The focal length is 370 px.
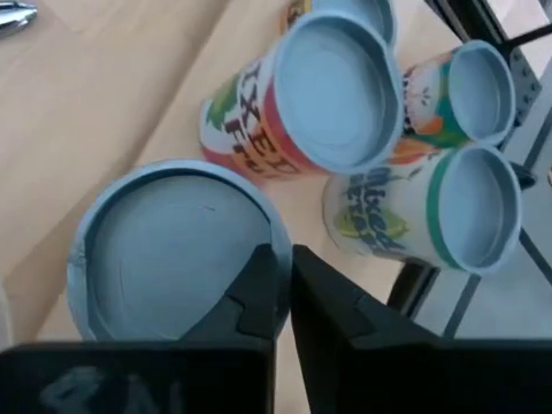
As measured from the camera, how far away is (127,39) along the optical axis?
8.90 inches

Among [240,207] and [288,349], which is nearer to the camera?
[240,207]

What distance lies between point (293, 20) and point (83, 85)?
0.132m

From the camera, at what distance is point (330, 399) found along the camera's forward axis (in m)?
0.067

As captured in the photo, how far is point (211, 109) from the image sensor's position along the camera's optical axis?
190mm

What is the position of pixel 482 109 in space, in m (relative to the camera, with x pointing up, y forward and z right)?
(0.061, 0.246, 0.129)

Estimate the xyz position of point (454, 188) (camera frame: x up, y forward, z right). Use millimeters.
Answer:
(9, 190, 87)

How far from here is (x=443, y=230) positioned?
178 mm

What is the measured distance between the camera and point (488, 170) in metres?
0.205

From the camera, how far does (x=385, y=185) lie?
0.668 feet

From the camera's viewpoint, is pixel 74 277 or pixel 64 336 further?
pixel 64 336

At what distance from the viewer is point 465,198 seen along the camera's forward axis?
197 mm

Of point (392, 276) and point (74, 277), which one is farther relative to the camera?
point (392, 276)

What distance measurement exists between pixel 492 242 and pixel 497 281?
1781mm

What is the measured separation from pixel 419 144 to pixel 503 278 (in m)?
1.816

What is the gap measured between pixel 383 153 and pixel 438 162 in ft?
0.141

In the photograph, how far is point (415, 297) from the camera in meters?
0.325
